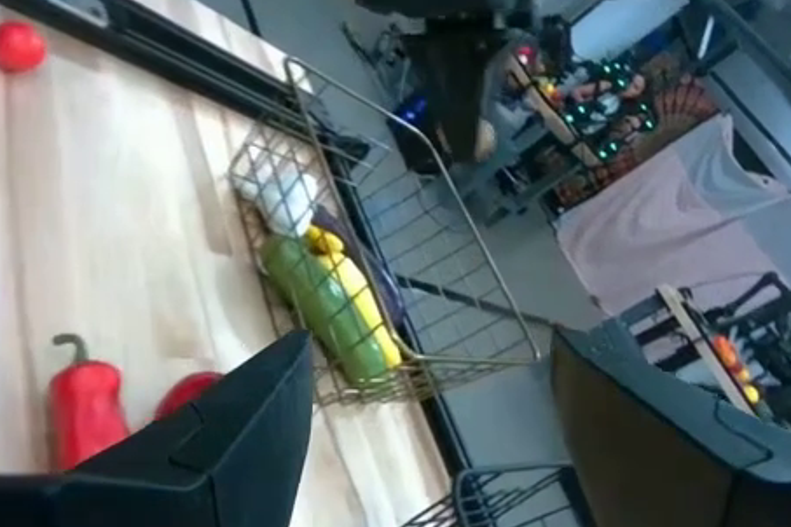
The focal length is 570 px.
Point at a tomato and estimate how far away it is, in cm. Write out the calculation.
Pixel: (18, 47)
Edges: (18, 21), (18, 72)
Apparent span = 72 - 21 = 51 px
Physical span ≈ 3.4 cm
Depth = focal length * physical span / apparent span = 570 * 3.4 / 51 = 38.0 cm
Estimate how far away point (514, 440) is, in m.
2.41
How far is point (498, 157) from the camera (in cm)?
333.2
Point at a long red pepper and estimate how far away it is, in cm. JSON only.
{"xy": [88, 416], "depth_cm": 27.3}
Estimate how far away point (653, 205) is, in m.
4.21
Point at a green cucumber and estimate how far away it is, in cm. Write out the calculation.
Pixel: (309, 285)
Edges: (272, 236), (378, 377)
Apparent span = sqrt((378 - 272)^2 + (377 - 236)^2) = 176 px
Physical span ≈ 14.7 cm
Depth = focal length * physical span / apparent span = 570 * 14.7 / 176 = 47.6 cm
